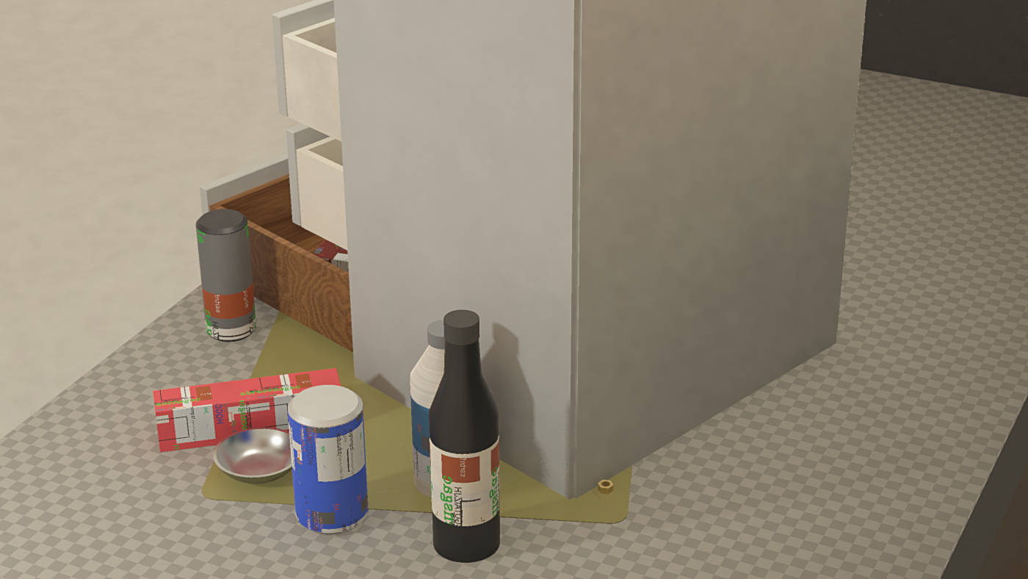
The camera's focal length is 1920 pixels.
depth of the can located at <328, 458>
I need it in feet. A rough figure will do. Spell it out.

six feet

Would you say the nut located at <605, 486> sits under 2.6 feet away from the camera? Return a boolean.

false

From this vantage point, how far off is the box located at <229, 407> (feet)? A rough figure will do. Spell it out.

six feet

